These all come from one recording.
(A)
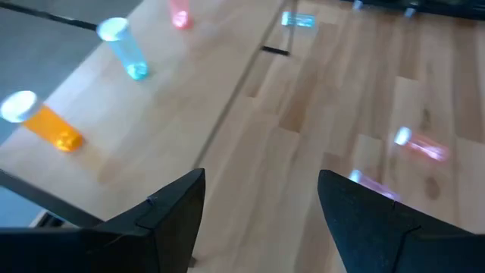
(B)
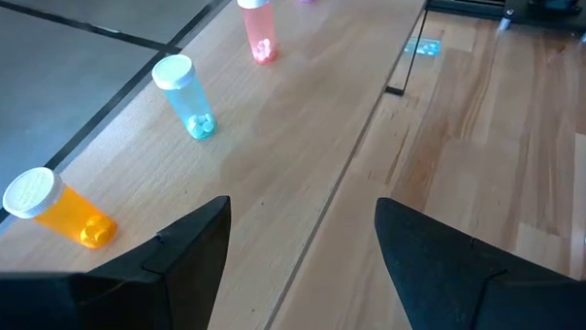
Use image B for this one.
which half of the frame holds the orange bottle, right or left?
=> left
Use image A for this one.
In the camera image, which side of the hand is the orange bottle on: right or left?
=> left
